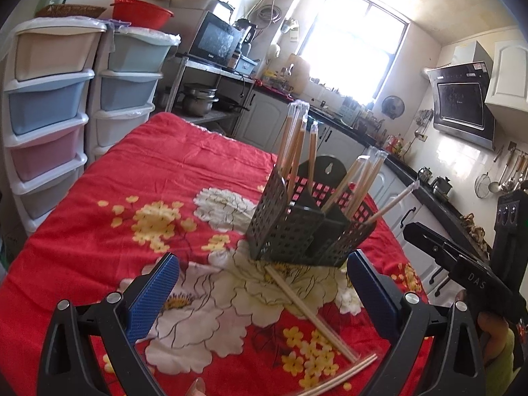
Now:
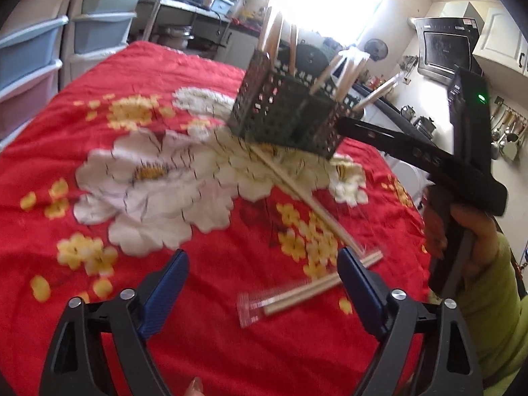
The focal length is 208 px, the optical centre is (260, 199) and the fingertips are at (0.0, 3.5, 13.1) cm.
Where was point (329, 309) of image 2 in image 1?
out of view
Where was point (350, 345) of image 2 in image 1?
out of view
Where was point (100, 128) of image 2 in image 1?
[126, 241]
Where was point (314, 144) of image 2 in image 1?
[326, 256]
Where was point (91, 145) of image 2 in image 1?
[121, 270]
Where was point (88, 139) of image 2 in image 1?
[118, 262]
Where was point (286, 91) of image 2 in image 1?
[302, 219]
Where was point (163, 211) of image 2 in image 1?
[189, 340]
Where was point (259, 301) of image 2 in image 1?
out of view
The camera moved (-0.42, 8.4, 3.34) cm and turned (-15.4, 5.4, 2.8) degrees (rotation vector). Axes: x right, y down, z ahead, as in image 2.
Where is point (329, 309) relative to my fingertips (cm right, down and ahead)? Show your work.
Match in image 1: out of view, so can't triangulate
Depth ≈ 14.8 cm
Right of the camera ≈ 5.8 cm
Down from the camera ≈ 9.1 cm
From the fingertips = (right, down, depth) − fingertips = (5.8, 9.1, 14.8) − (0.0, 3.5, 13.1) = (5.8, 5.6, 1.7) cm
If I closed now, would that point be between the fingertips? no
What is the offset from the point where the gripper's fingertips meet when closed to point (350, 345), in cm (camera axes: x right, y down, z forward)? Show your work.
Match in image 1: out of view, so can't triangulate
Depth ≈ 12.9 cm
Right of the camera ≈ 7.5 cm
Down from the camera ≈ 12.1 cm
From the fingertips = (right, down, depth) − fingertips = (7.5, 12.1, 12.9) − (0.0, 3.5, 13.1) = (7.5, 8.6, -0.2) cm
If I closed now, would that point be between the fingertips? no
